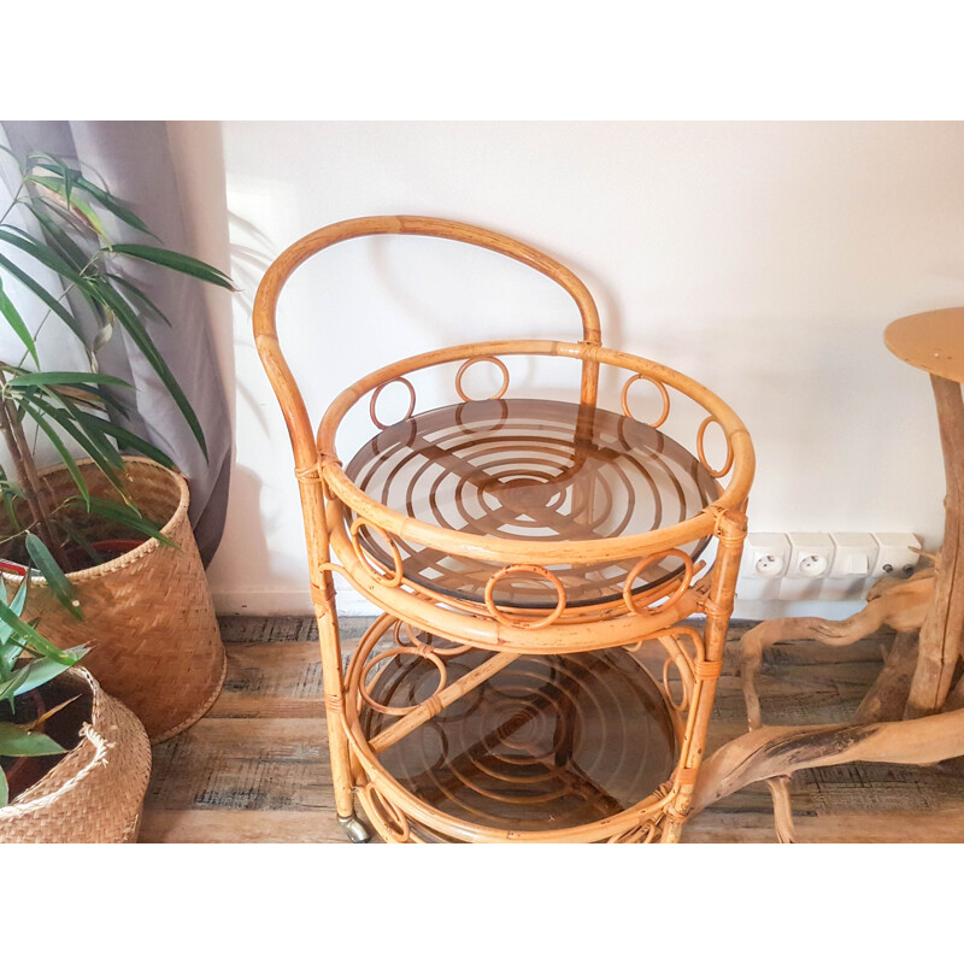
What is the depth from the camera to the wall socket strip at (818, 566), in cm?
145.6
